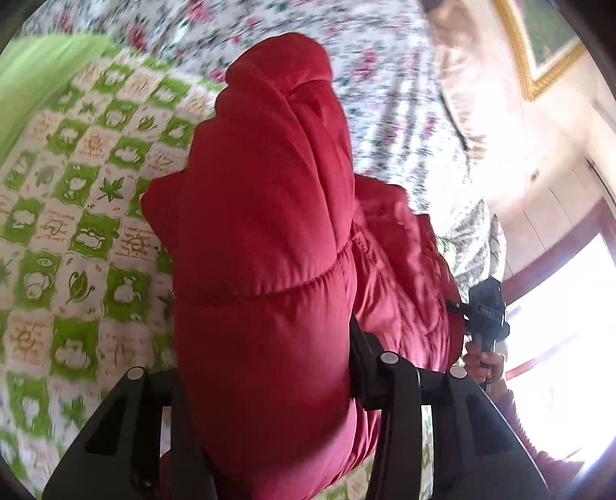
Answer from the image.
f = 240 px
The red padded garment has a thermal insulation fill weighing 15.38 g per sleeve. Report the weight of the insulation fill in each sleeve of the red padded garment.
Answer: Each sleeve has 15.38 g of insulation fill.
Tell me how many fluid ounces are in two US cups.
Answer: 16 fluid ounces
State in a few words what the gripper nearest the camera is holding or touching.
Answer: A red padded garment
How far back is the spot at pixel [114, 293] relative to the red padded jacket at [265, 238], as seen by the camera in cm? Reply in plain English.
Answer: It's 6 cm farther away.
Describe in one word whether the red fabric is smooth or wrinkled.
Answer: Wrinkled
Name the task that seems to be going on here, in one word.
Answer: Folding
